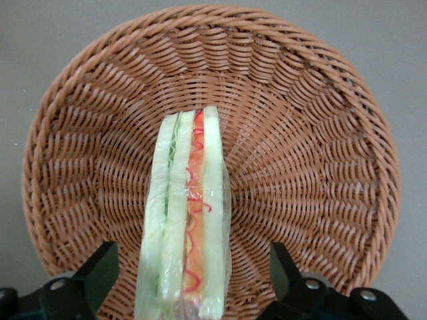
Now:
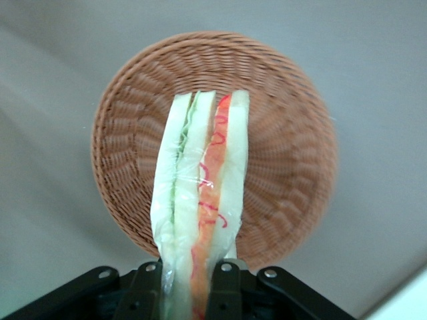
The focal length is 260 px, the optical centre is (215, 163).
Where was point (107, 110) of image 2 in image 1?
[52, 119]
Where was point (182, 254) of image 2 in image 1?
moved
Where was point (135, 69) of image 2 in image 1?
[101, 57]
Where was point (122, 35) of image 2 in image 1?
[80, 13]
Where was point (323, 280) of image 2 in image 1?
out of view
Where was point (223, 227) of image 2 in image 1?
moved
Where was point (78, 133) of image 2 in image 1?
[5, 152]
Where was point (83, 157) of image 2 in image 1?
[12, 188]
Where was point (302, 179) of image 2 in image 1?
[338, 222]
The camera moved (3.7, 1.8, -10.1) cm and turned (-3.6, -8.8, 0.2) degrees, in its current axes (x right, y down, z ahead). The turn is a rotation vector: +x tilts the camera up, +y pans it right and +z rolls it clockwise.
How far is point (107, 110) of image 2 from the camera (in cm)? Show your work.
Same point in image 1: (52, 119)
Lens distortion: small
With the camera's turn undone = (52, 119) rotated by (3.6, 8.8, -0.2) degrees = (101, 107)
Disparity in x = 101 - 107 = -6 px, too small to triangulate
Depth ≈ 31.3 cm
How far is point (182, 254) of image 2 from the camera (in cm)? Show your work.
Same point in image 1: it moved, so can't triangulate
Depth ≈ 11.6 cm
